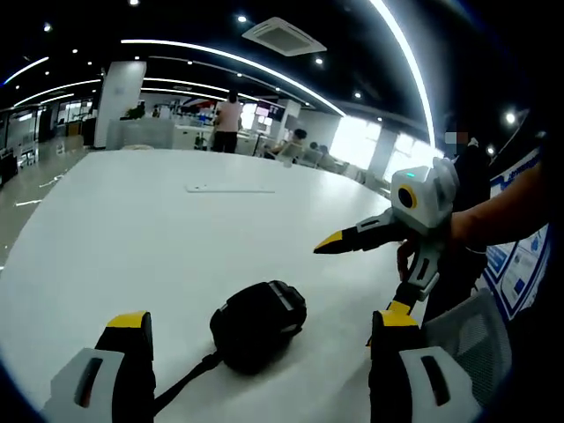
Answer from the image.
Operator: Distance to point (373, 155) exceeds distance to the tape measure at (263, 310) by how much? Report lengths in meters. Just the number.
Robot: 4.41
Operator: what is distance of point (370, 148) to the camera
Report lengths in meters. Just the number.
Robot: 4.57
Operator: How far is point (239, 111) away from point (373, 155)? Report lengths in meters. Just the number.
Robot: 3.92
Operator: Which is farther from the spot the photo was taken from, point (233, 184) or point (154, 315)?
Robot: point (233, 184)
